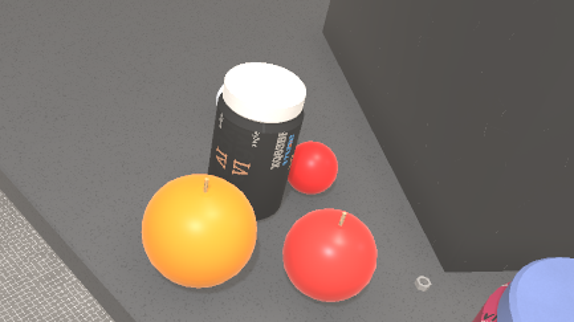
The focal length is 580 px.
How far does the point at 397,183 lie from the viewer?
1.688 ft

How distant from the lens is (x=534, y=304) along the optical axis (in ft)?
0.749

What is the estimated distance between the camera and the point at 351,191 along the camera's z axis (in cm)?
49.3

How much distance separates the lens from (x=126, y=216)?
418 millimetres

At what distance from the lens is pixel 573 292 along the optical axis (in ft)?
0.780

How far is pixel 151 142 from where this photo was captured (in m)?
0.491

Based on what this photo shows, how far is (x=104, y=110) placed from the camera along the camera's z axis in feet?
1.683

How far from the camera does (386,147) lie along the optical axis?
1.779 ft

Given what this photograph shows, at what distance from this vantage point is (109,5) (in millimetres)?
671

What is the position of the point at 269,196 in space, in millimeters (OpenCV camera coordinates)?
(-13, 27, 423)

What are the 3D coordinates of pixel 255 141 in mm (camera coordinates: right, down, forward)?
(-22, -13, 386)
